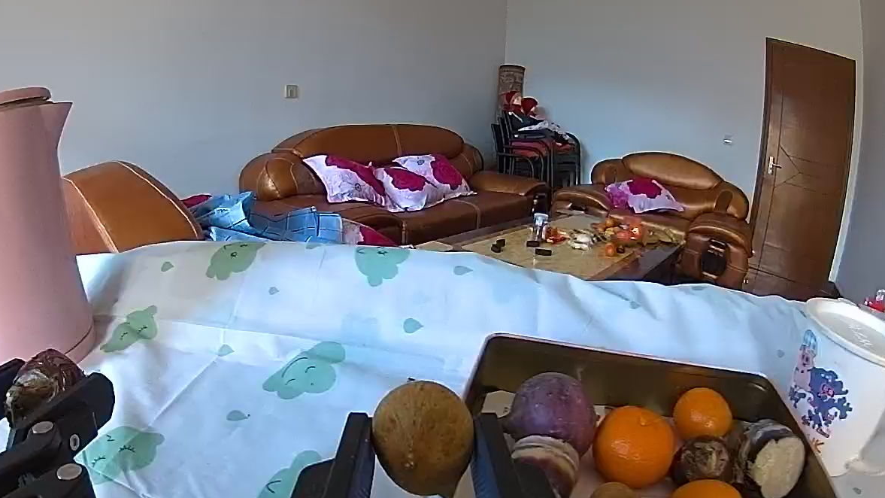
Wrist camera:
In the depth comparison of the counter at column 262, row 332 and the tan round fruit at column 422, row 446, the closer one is the tan round fruit.
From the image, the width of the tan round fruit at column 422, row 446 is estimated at 2.5 cm.
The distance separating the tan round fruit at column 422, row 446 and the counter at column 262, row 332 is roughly 27.8 cm.
